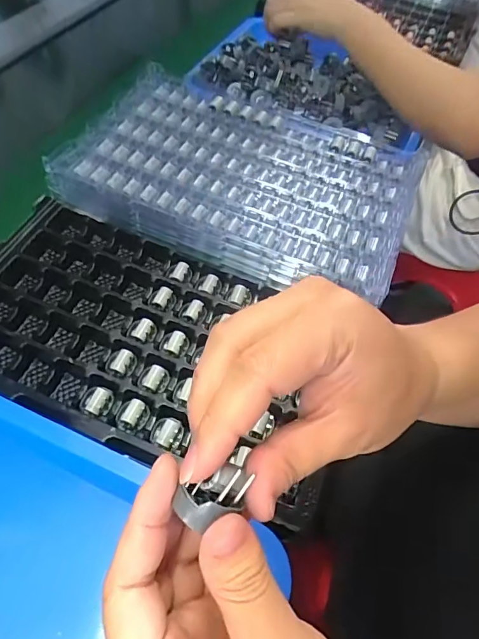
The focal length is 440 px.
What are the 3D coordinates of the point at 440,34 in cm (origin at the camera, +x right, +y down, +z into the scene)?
(36.4, -51.5, 79.0)

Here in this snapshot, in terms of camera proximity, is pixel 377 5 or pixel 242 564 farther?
pixel 377 5

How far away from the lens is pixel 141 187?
1.523 feet

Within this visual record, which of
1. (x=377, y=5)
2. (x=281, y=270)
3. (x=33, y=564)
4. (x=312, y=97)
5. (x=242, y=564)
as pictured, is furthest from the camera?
(x=377, y=5)

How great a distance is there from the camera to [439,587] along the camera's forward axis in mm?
273

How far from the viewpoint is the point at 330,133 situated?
0.54 meters

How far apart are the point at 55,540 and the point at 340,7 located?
2.180 ft

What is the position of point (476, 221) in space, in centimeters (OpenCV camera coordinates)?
(41.2, -17.0, 75.7)

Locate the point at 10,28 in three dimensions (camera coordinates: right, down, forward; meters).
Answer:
(-0.694, -0.881, 1.323)

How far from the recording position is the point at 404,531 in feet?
0.97

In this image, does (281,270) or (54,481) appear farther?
(281,270)

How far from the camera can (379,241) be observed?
447mm

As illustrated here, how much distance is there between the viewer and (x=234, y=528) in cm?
16.4

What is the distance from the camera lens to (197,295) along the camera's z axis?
0.42 metres

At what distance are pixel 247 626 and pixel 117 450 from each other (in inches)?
7.92

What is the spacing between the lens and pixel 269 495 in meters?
0.17

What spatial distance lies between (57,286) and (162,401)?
0.17 meters

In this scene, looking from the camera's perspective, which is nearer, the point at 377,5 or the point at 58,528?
the point at 58,528

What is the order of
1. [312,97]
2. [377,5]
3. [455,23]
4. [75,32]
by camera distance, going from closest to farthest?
[312,97] → [455,23] → [377,5] → [75,32]

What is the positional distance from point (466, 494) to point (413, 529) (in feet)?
0.14

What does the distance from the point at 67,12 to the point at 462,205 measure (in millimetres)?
1269

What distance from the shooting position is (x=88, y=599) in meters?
0.33
